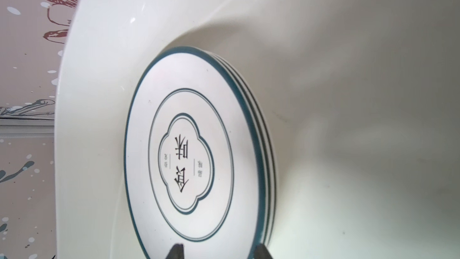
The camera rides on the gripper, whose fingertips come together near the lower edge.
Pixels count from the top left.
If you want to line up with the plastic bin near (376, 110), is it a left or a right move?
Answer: Right.
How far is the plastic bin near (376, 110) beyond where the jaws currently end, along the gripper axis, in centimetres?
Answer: The plastic bin near (376, 110) is 3.2 cm ahead.
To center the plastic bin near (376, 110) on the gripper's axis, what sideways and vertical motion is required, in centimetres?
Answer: It's 7.6 cm right and 5.1 cm up.
